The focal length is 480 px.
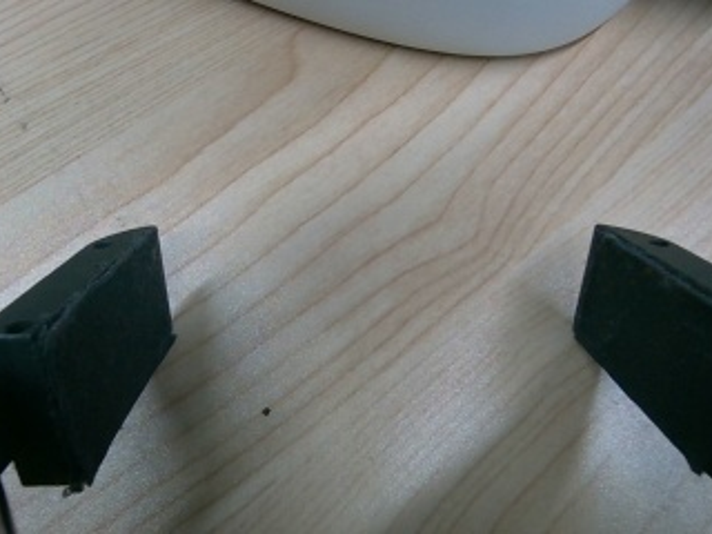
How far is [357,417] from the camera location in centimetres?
9.3

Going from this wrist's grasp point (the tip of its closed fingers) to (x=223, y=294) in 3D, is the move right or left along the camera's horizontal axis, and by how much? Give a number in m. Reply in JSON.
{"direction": "left", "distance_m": 0.035}

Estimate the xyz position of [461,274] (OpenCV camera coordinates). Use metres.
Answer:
(0.023, 0.002, 0.106)

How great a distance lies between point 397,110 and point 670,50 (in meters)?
0.081

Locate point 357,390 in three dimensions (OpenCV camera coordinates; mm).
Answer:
(0, 24, 95)

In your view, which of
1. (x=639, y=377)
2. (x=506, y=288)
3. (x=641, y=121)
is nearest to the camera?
(x=639, y=377)

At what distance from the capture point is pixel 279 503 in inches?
3.42

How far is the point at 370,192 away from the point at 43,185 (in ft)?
0.254

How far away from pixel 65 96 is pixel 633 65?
152 mm

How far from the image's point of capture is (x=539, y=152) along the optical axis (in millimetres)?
120

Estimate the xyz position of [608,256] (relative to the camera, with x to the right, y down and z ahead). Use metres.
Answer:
(0.044, -0.002, 0.085)

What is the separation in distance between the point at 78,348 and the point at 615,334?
85 millimetres

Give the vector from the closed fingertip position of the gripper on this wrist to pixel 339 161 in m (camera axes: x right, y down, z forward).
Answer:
(-0.010, -0.028, 0.005)

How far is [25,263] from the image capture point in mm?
103

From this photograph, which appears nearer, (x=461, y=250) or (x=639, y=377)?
(x=639, y=377)

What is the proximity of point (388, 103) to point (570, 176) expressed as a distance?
4.8cm

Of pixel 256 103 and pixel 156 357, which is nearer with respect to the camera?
pixel 156 357

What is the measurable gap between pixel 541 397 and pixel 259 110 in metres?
0.094

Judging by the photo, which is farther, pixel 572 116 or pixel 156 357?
pixel 572 116

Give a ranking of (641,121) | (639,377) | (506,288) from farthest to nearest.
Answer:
(641,121), (506,288), (639,377)

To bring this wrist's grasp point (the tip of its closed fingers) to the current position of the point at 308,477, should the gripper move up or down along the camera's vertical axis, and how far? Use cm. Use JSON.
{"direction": "down", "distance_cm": 3.7}

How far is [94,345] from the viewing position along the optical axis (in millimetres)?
68

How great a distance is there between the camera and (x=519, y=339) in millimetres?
101

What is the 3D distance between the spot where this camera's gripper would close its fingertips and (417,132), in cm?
3.8

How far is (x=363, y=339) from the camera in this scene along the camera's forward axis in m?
0.100

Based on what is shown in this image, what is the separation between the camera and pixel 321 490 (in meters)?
0.088

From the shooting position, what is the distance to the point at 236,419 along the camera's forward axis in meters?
0.092
